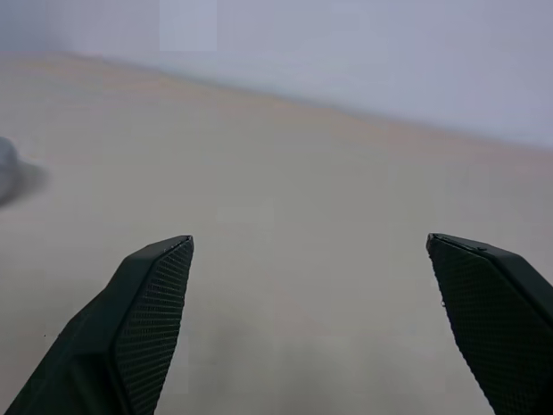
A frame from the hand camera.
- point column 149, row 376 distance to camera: 7.0 cm
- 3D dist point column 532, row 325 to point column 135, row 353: 7.2 cm
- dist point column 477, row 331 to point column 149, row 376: 7.2 cm
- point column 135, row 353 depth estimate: 6.4 cm
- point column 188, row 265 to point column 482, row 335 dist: 7.5 cm
